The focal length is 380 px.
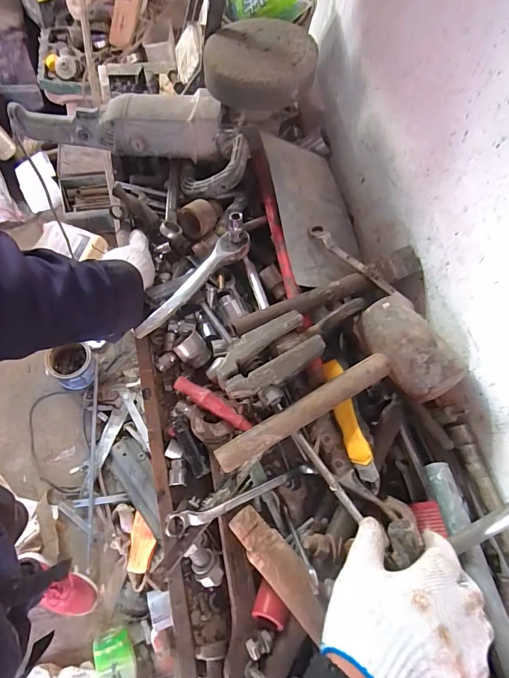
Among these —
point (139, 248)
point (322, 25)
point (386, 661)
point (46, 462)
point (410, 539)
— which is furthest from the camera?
point (46, 462)

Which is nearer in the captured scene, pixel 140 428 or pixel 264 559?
pixel 264 559

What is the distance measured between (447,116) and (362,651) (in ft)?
1.674

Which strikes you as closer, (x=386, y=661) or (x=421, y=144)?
(x=386, y=661)

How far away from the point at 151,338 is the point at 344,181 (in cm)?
39.6

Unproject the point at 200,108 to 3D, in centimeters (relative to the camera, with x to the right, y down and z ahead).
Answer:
(-8.3, -33.2, 55.1)

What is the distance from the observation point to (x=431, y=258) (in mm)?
485

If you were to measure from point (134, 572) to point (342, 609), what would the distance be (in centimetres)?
105.7

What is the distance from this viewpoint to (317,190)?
1.935 feet

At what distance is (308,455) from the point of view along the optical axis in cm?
44.2

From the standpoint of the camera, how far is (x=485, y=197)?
407 mm

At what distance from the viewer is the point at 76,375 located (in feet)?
4.223

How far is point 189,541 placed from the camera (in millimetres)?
394

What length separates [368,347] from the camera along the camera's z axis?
473mm

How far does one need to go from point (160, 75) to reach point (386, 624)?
2.885ft

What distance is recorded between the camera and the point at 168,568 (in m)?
0.379

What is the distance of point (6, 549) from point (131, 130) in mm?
608

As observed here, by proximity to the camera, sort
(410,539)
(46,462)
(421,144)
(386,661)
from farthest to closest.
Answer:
(46,462) → (421,144) → (410,539) → (386,661)

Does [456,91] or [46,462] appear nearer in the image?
[456,91]

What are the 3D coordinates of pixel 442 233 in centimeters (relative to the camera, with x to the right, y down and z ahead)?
(21.0, -12.0, 46.6)

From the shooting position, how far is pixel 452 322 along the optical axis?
1.546 feet

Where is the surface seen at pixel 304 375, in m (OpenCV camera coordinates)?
(0.059, 0.046, 0.494)

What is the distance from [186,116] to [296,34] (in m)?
0.172
